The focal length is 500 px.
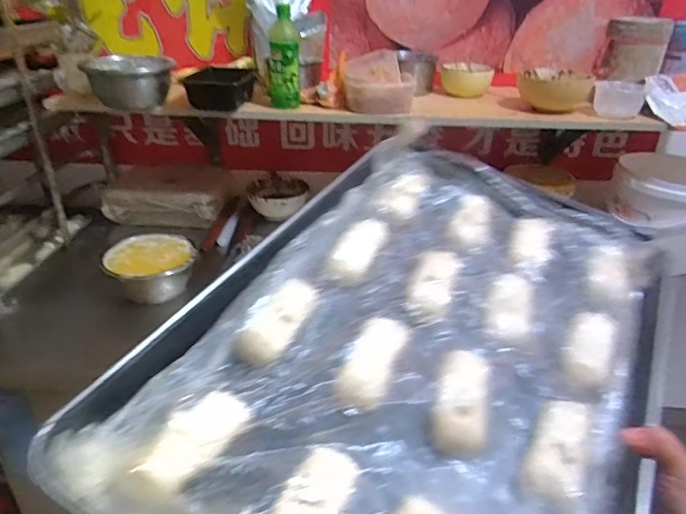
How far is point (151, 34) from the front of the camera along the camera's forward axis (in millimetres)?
1391

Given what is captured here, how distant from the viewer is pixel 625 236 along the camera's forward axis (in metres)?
0.614

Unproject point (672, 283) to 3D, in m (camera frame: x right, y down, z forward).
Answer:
(0.823, 0.065, 1.250)

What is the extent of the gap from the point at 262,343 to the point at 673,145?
1.330m

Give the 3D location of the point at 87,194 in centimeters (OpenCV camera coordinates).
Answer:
(-81.4, -20.1, 158.2)

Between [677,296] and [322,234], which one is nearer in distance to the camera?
[322,234]

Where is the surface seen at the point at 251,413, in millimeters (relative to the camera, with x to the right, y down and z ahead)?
(-74, 127, 403)

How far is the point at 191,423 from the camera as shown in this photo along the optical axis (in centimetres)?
39.0

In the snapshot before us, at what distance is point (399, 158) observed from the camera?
28.24 inches

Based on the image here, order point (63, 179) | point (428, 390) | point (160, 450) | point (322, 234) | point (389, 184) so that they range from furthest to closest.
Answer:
point (63, 179), point (389, 184), point (322, 234), point (428, 390), point (160, 450)

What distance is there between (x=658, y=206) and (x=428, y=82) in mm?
639

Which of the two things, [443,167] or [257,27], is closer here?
[443,167]

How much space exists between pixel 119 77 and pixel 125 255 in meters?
0.384

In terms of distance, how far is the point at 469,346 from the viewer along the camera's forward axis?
481mm

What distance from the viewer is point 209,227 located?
54.56 inches

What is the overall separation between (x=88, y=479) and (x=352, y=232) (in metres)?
0.360

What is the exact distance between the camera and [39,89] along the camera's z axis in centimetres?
122.3

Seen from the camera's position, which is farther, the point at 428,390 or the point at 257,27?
the point at 257,27

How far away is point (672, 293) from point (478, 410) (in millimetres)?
1048

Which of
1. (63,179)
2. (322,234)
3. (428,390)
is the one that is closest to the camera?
(428,390)

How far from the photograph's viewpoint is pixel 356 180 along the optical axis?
64.9cm

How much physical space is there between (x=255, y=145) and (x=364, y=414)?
50.98 inches

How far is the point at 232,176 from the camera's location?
153.5cm
